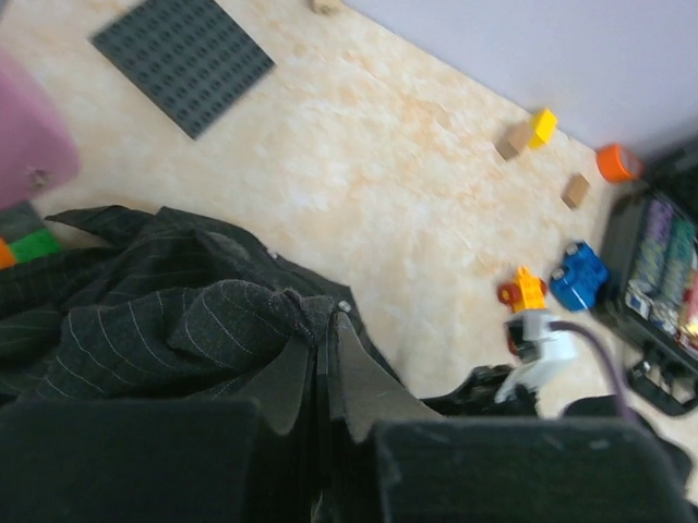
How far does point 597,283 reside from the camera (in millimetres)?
648

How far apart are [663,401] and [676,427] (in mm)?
70

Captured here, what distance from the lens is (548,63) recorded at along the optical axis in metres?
0.611

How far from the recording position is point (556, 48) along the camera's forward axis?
584 millimetres

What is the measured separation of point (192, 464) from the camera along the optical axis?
31mm

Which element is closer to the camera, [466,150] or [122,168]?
[122,168]

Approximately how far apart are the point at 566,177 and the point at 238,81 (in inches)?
19.40

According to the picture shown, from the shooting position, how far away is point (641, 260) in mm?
660

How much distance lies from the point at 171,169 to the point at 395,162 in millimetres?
258

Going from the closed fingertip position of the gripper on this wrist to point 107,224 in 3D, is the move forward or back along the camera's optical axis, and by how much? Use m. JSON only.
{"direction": "forward", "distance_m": 0.232}

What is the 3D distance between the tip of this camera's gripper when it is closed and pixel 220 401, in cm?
11.5

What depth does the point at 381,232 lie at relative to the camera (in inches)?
21.21

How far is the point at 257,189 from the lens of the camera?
0.478 metres

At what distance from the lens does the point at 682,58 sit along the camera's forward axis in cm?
56.9

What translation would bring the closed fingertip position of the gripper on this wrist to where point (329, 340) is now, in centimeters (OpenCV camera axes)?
(0.3, 0.0, -3.3)

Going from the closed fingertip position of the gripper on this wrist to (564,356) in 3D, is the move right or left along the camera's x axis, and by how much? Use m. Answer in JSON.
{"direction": "right", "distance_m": 0.171}

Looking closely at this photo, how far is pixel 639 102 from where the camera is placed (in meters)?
0.648

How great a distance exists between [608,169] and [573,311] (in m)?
0.246

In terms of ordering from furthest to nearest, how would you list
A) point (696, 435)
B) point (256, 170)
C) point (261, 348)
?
point (696, 435) > point (256, 170) > point (261, 348)

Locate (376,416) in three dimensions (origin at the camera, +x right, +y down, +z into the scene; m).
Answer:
(0.004, 0.024, 0.073)

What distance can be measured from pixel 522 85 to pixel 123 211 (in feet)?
1.772

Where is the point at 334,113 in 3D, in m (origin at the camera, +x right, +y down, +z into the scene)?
(-0.018, -0.168, 0.537)

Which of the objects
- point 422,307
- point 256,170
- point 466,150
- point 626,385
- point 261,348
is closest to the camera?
point 261,348

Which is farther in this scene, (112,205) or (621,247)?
(621,247)

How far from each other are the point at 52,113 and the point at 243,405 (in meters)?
0.400

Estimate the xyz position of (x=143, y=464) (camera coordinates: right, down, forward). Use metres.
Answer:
(-0.014, 0.014, 0.031)

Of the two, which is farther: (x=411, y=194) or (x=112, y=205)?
(x=411, y=194)
